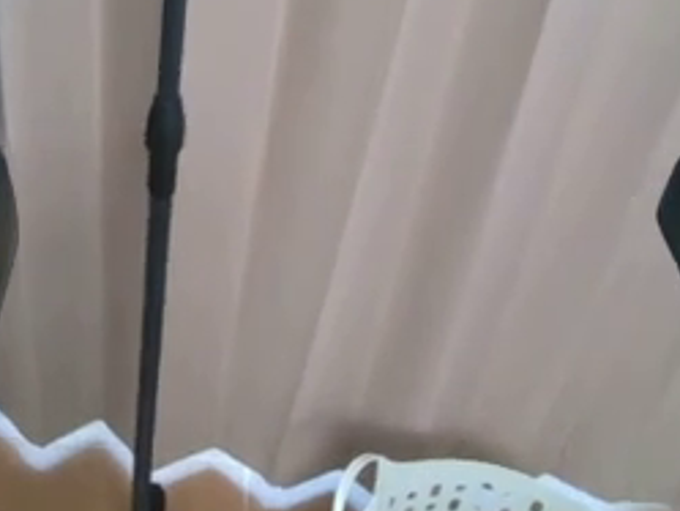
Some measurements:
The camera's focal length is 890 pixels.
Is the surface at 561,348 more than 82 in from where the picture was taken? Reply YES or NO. NO
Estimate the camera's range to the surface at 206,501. Approximately 1429 mm
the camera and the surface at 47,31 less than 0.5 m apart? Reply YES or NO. NO
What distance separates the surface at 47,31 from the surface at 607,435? Approximately 1046 mm
